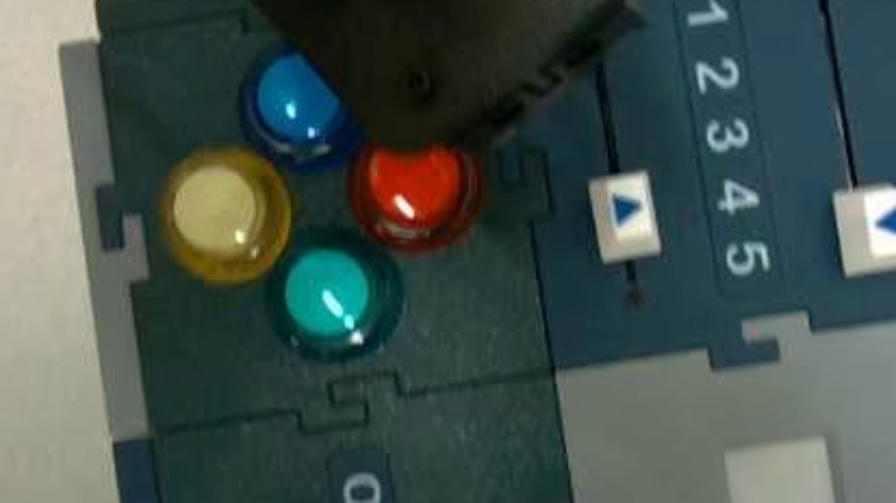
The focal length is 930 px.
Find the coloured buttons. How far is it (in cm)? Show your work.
Pixel: (326, 235)
Endpoints: (282, 265), (393, 332)
Apparent size = √((393 − 282)² + (332 − 265)²) = 130 px
True size ≈ 3.0 cm
Distance from the camera = focal length × true size / apparent size = 930 × 3.0 / 130 = 21.5 cm
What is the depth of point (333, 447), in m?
0.223
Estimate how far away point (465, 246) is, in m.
0.222
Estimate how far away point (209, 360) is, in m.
0.224
